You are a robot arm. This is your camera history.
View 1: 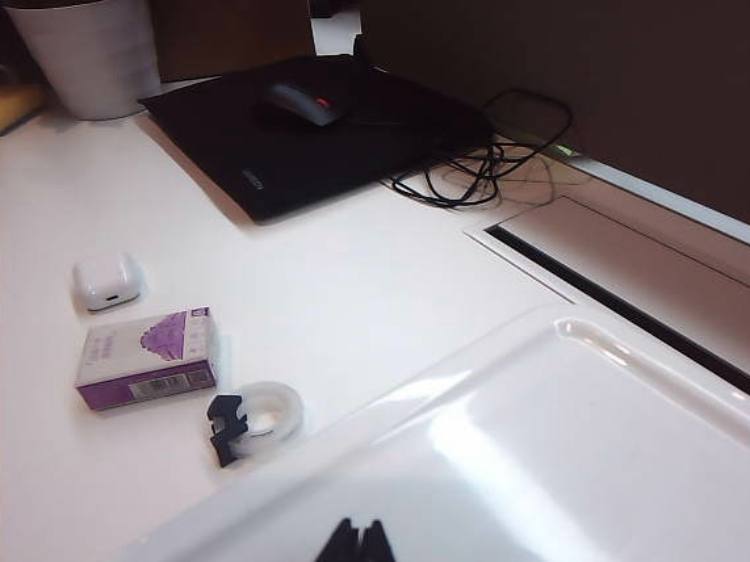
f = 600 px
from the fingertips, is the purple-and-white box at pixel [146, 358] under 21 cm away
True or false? false
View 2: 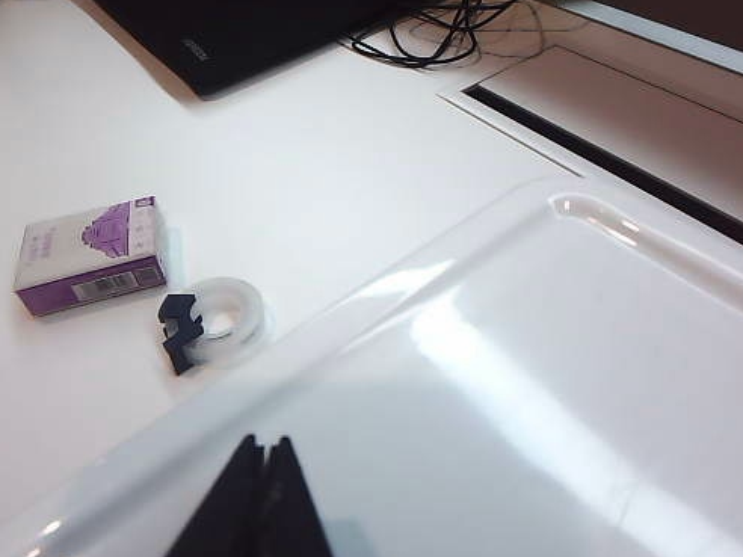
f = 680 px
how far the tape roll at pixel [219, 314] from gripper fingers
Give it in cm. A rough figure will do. 25
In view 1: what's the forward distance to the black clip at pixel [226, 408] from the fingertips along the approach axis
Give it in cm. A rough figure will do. 19
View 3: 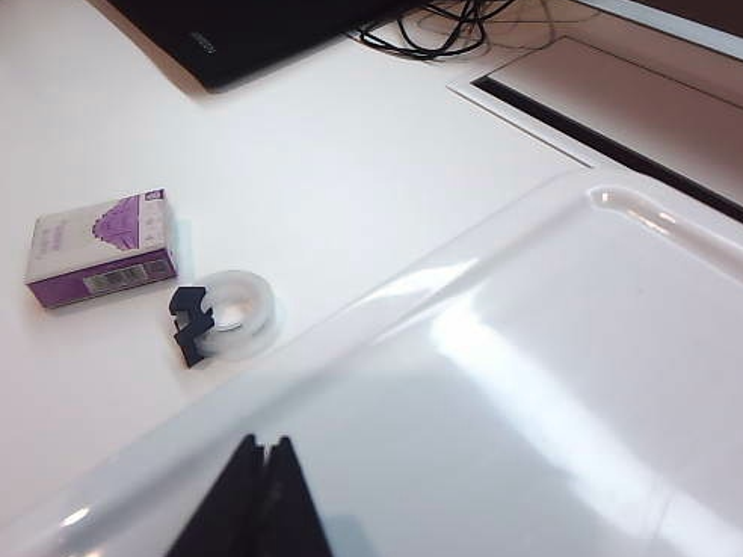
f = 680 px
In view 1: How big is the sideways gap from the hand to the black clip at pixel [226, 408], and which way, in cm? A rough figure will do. left 10
